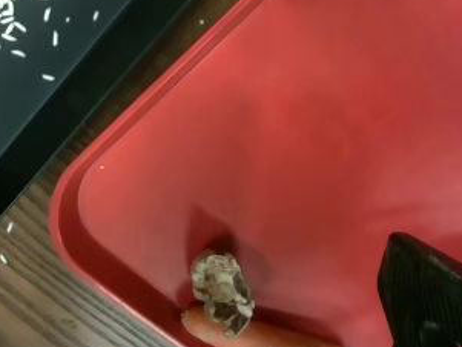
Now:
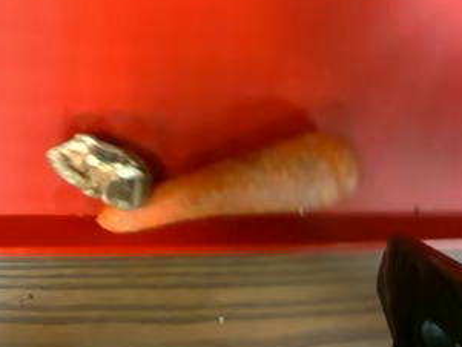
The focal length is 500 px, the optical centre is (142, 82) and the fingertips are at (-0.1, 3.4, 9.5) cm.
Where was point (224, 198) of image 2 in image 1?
out of view
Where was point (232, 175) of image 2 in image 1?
out of view
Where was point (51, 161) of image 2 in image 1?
[202, 262]
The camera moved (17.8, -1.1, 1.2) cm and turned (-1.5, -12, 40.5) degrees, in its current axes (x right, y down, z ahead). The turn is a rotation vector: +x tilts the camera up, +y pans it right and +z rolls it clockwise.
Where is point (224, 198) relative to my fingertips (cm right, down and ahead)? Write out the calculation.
Match in image 1: out of view, so can't triangulate
Estimated depth ~ 24.4 cm
Right of the camera = (x - centre x) * depth / focal length = (224 - 142) * 24.4 / 500 = 4.0 cm
Down from the camera = (y - centre y) * depth / focal length = (198 - 82) * 24.4 / 500 = 5.7 cm
From the fingertips = (right, down, depth) - fingertips = (4.0, 5.7, 24.4) - (-0.1, 3.4, 9.5) = (4.1, 2.3, 14.9) cm
Would closing now pinch that exact spot? no
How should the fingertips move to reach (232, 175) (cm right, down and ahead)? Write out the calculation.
Match in image 1: out of view, so can't triangulate
Estimated depth ~ 24.4 cm
Right of the camera = (x - centre x) * depth / focal length = (232 - 142) * 24.4 / 500 = 4.4 cm
Down from the camera = (y - centre y) * depth / focal length = (175 - 82) * 24.4 / 500 = 4.5 cm
From the fingertips = (right, down, depth) - fingertips = (4.4, 4.5, 24.4) - (-0.1, 3.4, 9.5) = (4.5, 1.1, 14.9) cm
Would closing now pinch that exact spot? no
